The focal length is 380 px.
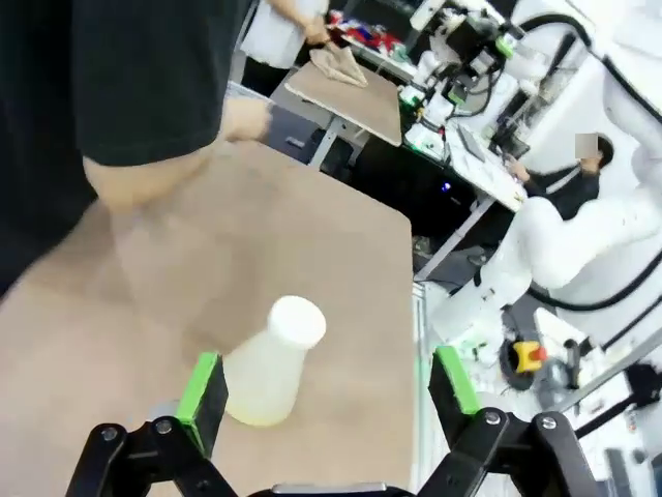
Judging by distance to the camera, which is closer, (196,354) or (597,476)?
(196,354)

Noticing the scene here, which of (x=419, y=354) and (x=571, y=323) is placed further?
(x=571, y=323)

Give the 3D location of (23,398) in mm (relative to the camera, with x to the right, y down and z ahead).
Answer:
(-344, 161, 295)

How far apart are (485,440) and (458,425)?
18 mm

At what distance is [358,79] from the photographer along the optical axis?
2.148 meters

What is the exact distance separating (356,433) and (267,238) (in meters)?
0.363

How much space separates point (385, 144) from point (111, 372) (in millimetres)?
2022

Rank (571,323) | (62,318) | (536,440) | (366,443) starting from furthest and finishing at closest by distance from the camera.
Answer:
(571,323)
(366,443)
(62,318)
(536,440)

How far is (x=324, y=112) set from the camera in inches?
145.73

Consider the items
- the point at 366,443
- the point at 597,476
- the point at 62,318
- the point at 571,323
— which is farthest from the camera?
the point at 571,323

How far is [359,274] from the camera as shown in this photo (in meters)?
0.701

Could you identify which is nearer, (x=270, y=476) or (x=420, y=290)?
(x=270, y=476)

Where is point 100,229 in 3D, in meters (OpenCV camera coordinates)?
(-0.354, -0.040, 0.503)

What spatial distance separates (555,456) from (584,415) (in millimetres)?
1081

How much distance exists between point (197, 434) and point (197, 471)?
0.072ft

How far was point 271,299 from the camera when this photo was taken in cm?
56.9

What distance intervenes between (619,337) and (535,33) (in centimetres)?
121.8

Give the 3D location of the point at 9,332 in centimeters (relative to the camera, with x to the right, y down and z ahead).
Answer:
(-39.3, 9.5, 33.1)

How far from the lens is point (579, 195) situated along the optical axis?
6.799 ft

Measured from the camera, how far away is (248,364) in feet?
1.229

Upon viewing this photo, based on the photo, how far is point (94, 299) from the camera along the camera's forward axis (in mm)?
427

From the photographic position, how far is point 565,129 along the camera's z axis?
351.3cm

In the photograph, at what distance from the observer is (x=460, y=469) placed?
0.081m
